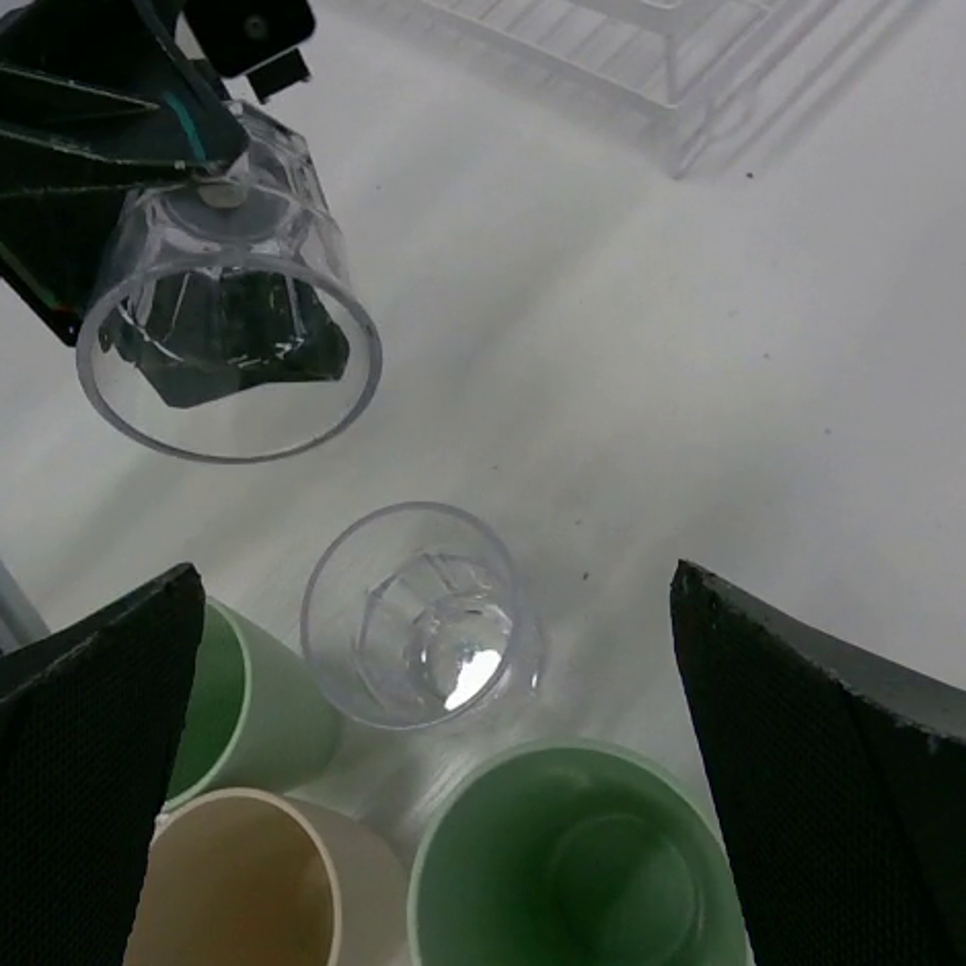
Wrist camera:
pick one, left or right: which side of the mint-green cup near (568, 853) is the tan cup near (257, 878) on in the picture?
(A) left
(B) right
A
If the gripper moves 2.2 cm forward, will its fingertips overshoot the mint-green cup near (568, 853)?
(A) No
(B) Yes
B
